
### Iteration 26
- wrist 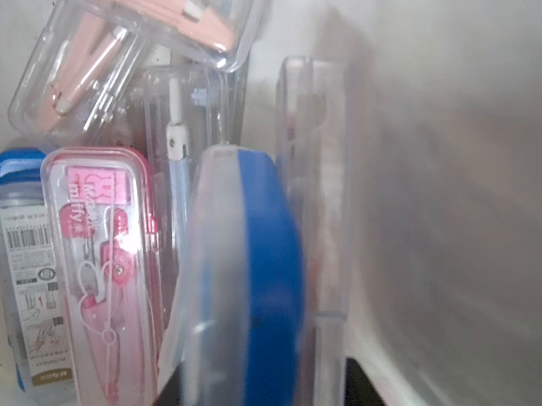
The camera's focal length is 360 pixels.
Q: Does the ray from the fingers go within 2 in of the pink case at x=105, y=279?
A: No.
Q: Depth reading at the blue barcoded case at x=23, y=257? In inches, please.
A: 7.1 in.

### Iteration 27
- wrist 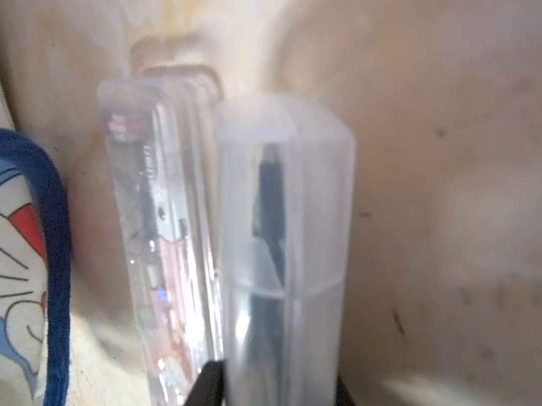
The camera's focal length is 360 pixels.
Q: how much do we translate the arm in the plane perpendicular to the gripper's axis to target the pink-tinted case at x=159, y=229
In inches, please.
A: 1.3 in left / 0.8 in up.
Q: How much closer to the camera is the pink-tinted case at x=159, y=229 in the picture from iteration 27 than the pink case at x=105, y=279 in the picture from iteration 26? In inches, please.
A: 2.1 in.

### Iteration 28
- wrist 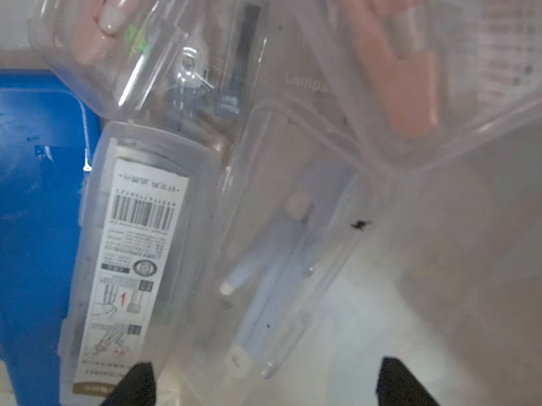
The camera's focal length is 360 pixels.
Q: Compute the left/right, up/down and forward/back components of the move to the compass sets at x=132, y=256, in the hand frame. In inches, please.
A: 1.8 in left / 0.4 in up / 1.6 in forward.

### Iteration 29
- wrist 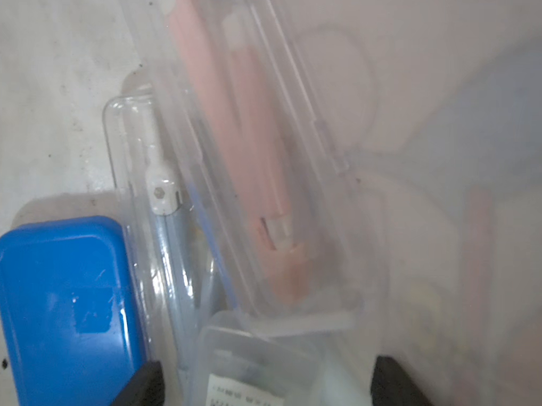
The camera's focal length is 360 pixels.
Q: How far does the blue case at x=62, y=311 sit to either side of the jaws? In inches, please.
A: 3.0 in left.
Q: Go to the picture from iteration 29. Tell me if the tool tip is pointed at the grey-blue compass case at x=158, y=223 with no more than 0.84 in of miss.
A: No.

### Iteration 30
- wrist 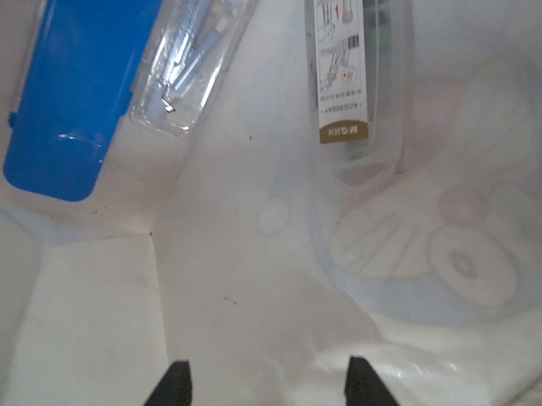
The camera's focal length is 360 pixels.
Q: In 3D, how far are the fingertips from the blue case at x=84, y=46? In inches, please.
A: 8.5 in.
